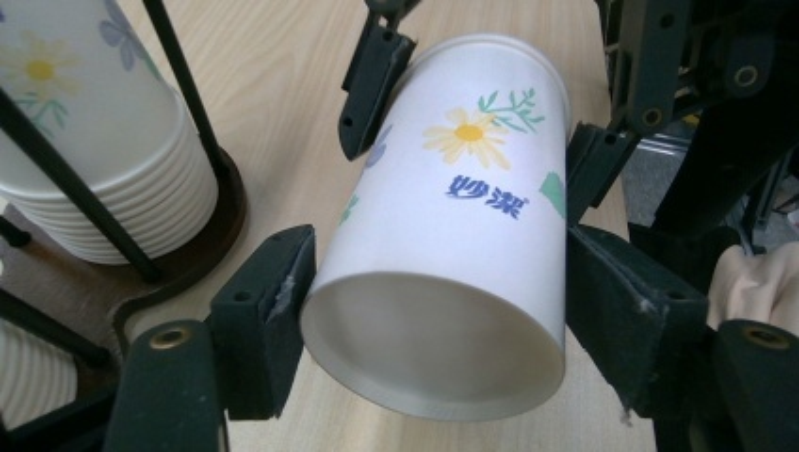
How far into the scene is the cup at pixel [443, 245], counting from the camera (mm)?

73 mm

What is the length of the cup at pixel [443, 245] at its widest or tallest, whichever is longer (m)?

0.101 m

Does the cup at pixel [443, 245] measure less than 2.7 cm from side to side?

no

